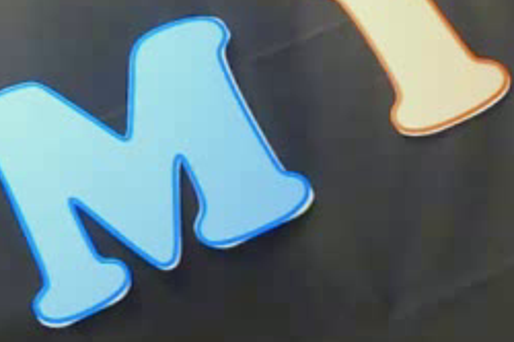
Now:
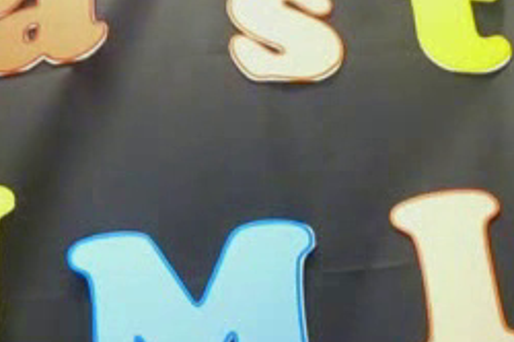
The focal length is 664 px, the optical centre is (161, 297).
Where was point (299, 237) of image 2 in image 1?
[209, 32]
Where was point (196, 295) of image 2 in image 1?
[119, 128]
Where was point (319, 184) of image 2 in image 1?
out of view
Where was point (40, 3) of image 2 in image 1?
out of view
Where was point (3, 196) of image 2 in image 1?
out of view
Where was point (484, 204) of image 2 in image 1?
out of view
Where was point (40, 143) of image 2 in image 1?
out of view
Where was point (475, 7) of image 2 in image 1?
out of view
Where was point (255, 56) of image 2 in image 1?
out of view
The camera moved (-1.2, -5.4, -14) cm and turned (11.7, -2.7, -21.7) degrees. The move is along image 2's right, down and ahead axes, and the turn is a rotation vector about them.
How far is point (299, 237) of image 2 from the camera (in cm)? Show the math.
In image 1: (209, 32)
Lens distortion: too large to triangulate
Estimated depth ≈ 92.1 cm
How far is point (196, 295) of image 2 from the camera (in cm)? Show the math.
In image 1: (119, 128)
Lens distortion: too large to triangulate
Estimated depth ≈ 92.8 cm
